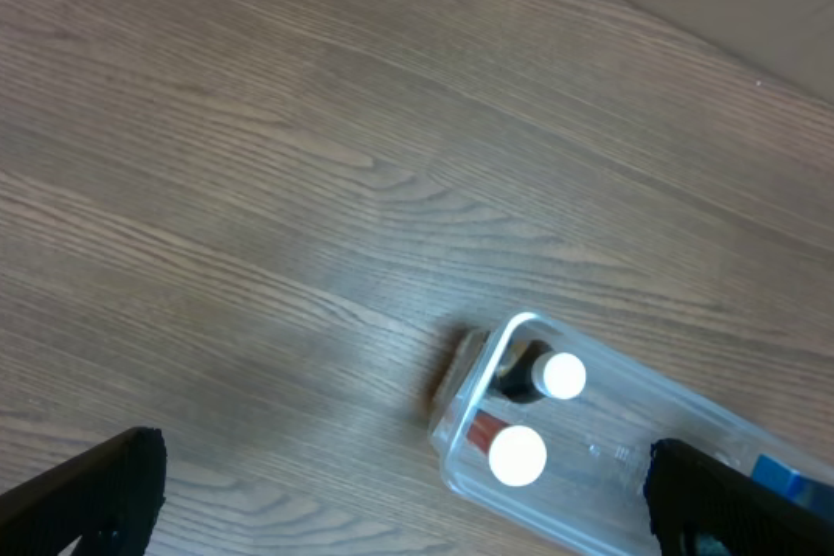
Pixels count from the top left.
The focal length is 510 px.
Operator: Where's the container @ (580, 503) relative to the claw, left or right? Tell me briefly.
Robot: I'd say right.
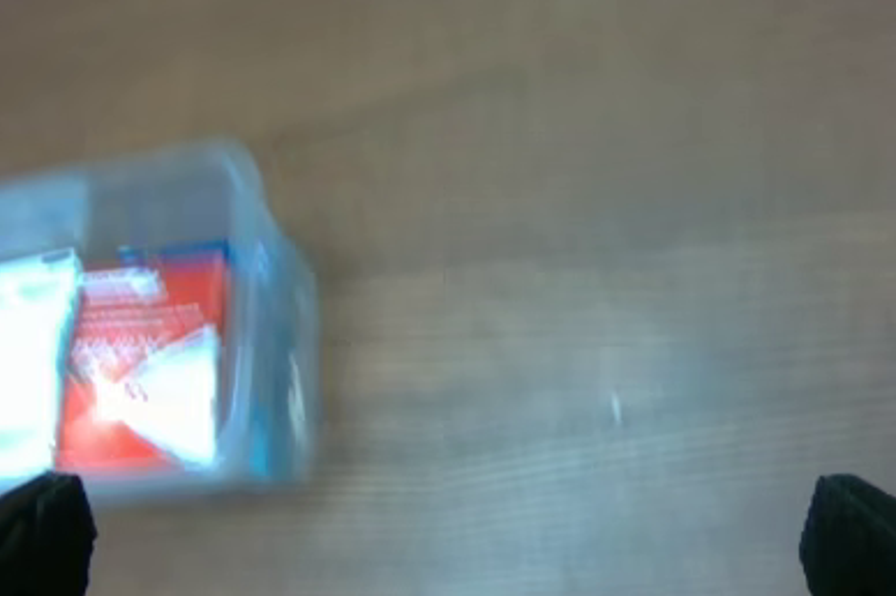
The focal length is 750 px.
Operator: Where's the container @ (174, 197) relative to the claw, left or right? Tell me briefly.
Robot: I'd say left.
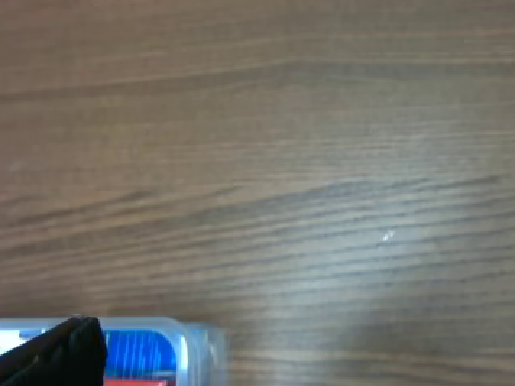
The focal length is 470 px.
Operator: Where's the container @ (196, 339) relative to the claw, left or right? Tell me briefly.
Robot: I'd say left.
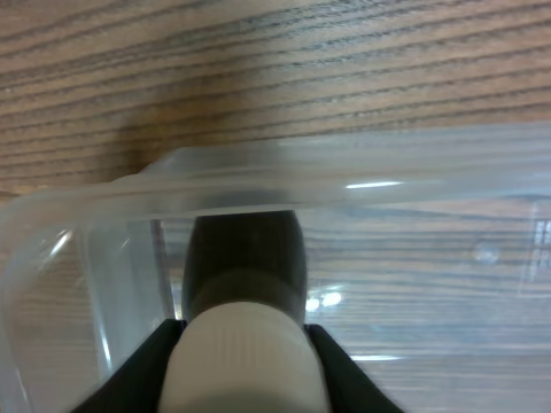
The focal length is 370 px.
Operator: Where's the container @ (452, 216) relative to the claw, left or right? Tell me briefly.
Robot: I'd say right.
